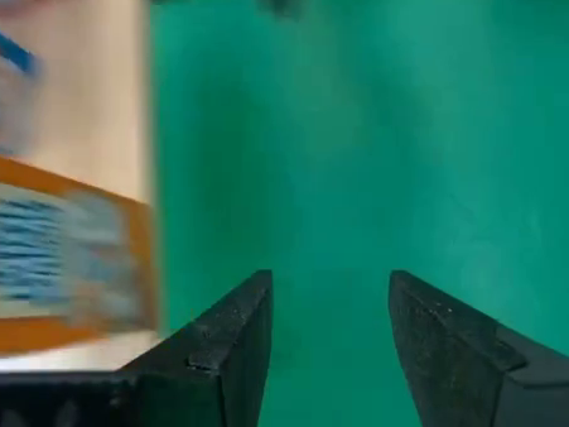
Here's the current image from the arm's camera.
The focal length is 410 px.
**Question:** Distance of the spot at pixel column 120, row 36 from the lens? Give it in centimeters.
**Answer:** 27.7 centimeters or so.

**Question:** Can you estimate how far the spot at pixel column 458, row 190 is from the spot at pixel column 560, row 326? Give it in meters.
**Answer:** I'd say 0.126 meters.

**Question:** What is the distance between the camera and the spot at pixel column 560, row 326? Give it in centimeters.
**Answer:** Roughly 29.5 centimeters from the viewpoint.

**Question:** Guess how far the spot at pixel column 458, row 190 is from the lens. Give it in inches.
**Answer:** 13.2 inches or so.

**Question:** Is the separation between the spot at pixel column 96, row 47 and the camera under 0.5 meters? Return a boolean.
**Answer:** True

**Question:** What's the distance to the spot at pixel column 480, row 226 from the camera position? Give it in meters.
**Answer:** 0.324 meters.

